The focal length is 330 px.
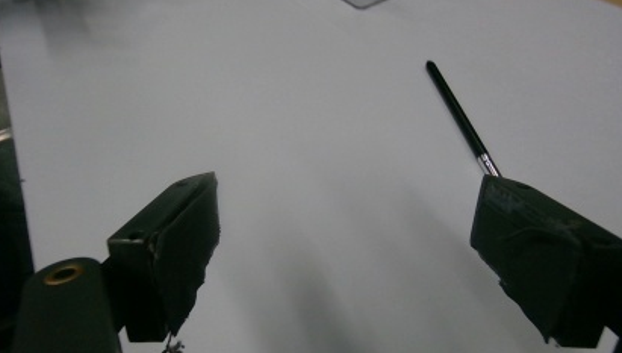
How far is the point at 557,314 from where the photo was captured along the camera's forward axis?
6.6 cm

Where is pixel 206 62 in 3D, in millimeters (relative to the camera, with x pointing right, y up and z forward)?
(-92, 100, 289)

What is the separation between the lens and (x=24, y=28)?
13.41 inches

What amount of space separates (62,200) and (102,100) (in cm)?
9.6

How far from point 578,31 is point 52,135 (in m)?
0.44

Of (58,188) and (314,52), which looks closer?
(58,188)

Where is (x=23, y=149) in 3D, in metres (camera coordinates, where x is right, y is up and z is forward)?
(-0.209, 0.020, 0.238)

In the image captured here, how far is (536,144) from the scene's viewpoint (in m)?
0.21

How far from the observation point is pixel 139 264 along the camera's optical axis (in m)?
0.06

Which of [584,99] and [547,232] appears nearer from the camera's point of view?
[547,232]

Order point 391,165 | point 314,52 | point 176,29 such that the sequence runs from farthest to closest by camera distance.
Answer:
point 176,29 → point 314,52 → point 391,165

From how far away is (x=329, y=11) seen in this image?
330mm

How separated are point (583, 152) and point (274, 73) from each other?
0.23 metres

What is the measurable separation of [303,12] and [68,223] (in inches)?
10.70

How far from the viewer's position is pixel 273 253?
0.18 metres

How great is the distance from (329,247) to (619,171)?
184 millimetres

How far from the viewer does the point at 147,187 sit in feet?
0.70

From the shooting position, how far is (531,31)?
0.29m

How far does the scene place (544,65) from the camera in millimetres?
262

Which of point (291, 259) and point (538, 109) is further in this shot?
point (538, 109)

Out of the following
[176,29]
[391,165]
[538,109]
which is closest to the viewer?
[391,165]

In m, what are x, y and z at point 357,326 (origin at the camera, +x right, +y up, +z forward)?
(0.022, -0.071, 0.155)

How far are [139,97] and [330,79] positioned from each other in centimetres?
15.5
